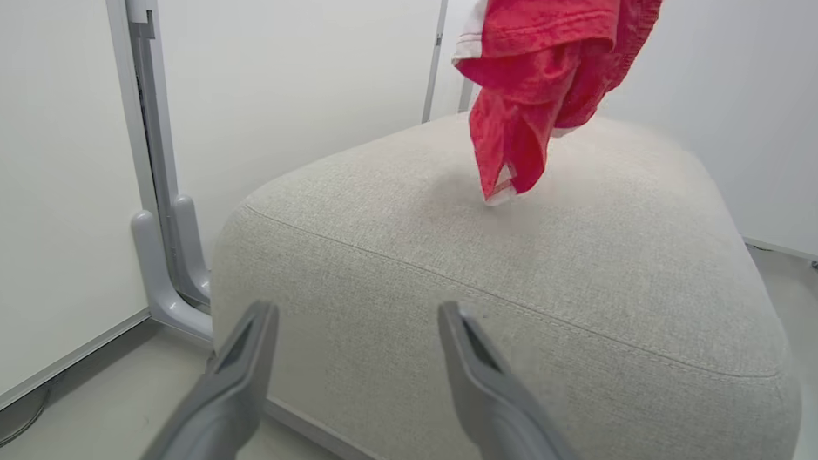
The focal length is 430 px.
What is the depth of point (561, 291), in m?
0.327
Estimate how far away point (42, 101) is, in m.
0.459
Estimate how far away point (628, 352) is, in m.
0.296
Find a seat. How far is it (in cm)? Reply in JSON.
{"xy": [512, 270], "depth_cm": 34.5}
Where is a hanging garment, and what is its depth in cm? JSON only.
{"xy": [546, 71], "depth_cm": 30.4}
